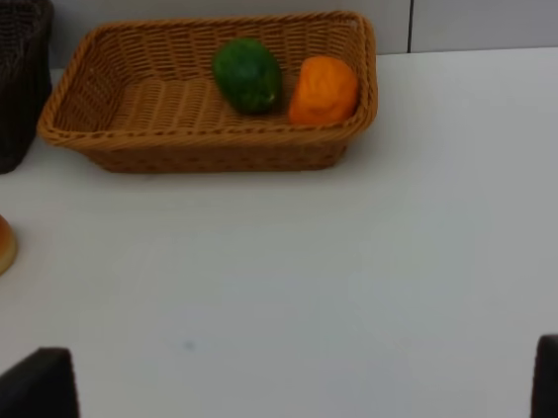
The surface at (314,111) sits 0.561 metres from the camera.
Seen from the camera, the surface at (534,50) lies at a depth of 0.680 metres.
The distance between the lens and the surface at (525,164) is 0.559 metres.
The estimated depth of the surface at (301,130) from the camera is 0.528 metres.
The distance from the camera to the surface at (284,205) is 0.549 metres.
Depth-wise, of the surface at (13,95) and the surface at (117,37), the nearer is the surface at (13,95).
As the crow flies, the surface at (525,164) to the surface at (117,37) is 0.441 metres.
